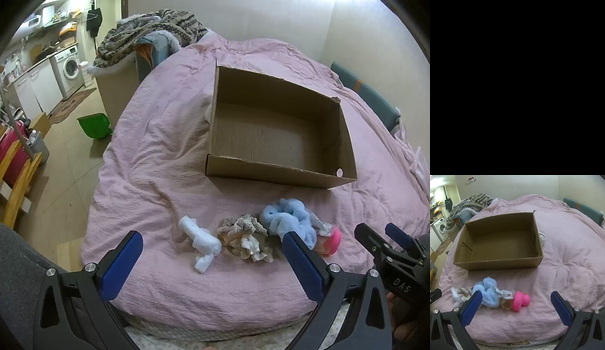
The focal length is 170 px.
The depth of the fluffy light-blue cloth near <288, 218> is 0.195 meters.
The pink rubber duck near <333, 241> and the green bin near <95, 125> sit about 1.280 meters from each other.
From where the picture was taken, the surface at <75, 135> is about 1.036 meters away.
